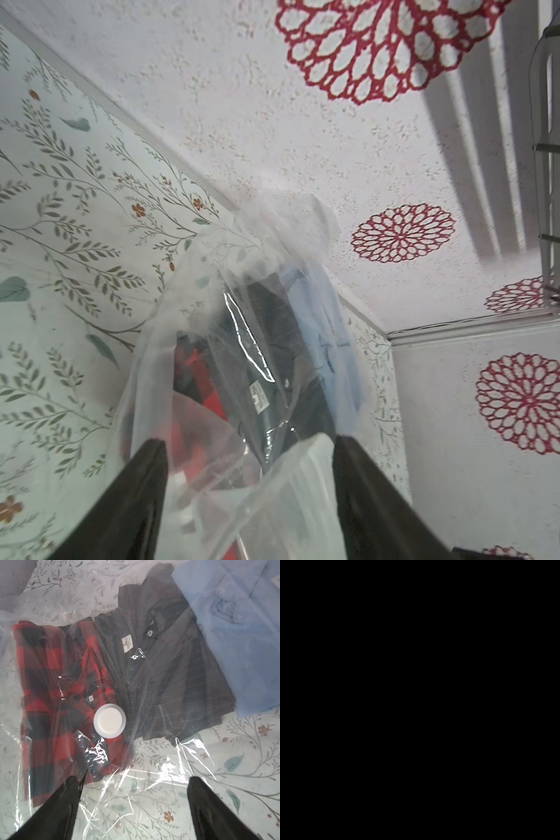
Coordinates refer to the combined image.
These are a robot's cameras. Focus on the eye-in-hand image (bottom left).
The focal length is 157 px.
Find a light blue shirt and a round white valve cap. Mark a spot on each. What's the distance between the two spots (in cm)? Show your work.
Light blue shirt: at (275, 644), depth ≈ 23.6 cm
Round white valve cap: at (109, 720), depth ≈ 25.6 cm
Difference across the image ≈ 27.6 cm
Depth difference = 25.6 - 23.6 = 2.0 cm
Distance = √(difference across the image² + depth difference²) = √(27.6² + 2.0²) = 27.7 cm
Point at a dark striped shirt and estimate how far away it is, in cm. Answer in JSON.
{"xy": [173, 676], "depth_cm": 27.1}
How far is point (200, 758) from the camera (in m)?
0.241
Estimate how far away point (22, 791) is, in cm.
35.3
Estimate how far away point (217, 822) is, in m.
0.067
